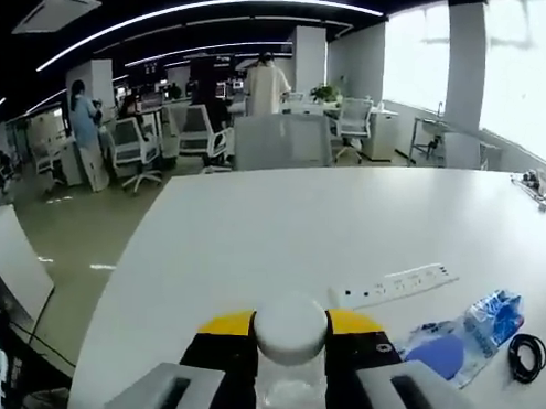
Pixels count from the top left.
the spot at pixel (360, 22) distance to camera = 148.6 in.
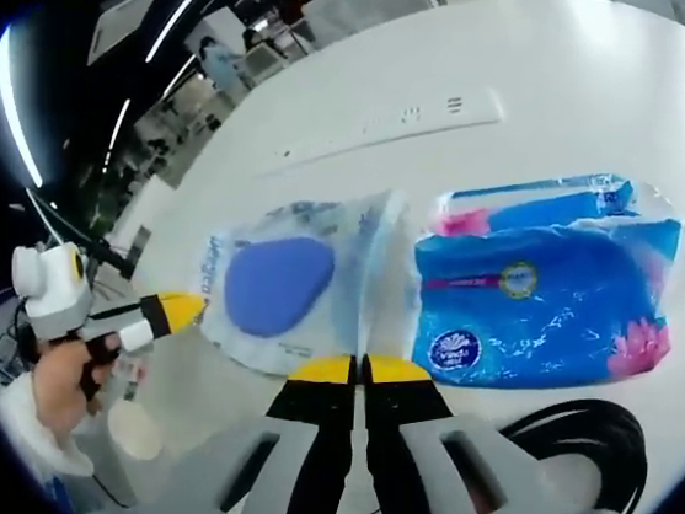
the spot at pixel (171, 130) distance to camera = 145.7 in.
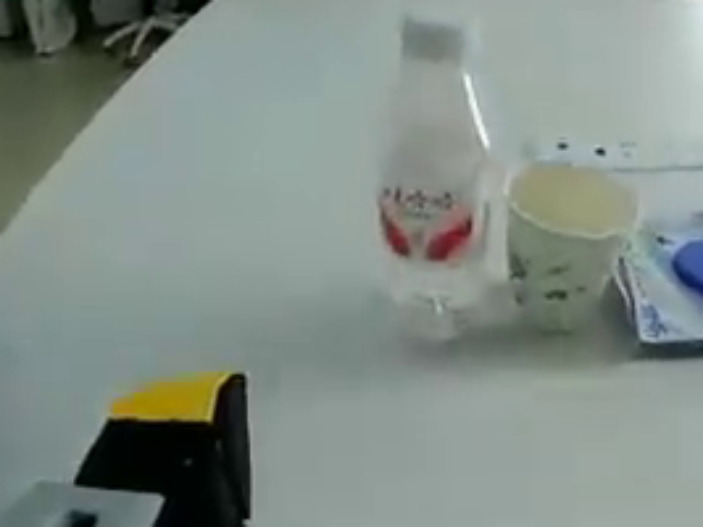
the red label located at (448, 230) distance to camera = 10.2 in.
